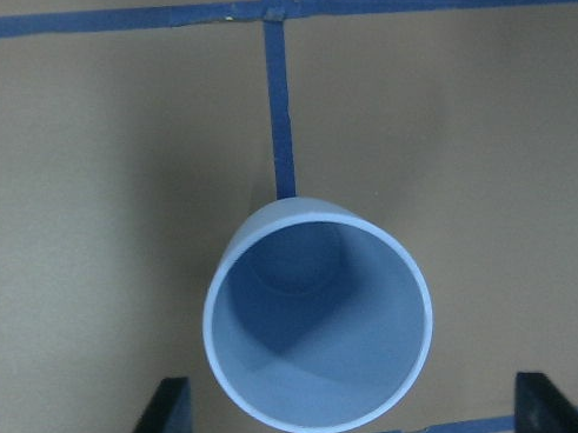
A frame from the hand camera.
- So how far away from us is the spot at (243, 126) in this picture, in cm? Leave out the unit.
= 27.5
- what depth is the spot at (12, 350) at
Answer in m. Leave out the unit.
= 0.291
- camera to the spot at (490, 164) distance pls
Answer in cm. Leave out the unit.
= 28.8
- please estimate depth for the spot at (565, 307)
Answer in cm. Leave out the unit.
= 30.7
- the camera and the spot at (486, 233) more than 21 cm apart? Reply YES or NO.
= YES.
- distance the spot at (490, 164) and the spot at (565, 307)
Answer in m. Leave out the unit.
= 0.096
